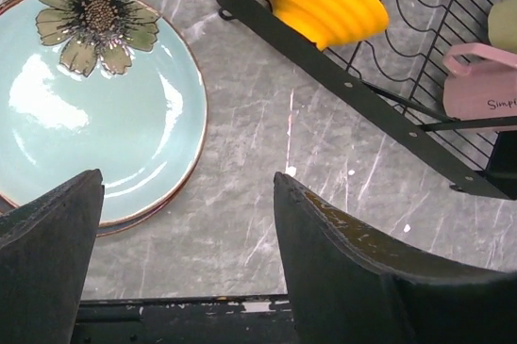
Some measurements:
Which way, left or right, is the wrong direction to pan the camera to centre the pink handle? left
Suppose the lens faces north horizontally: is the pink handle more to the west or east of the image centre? east
